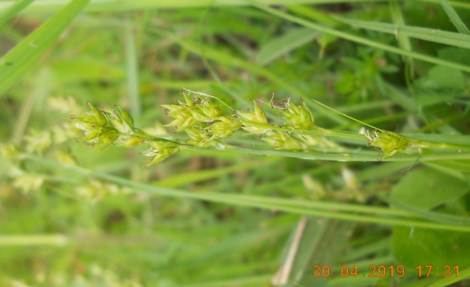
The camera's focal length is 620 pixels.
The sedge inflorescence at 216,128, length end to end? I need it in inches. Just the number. 2.0
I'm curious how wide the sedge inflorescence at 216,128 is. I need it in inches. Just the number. 0.3
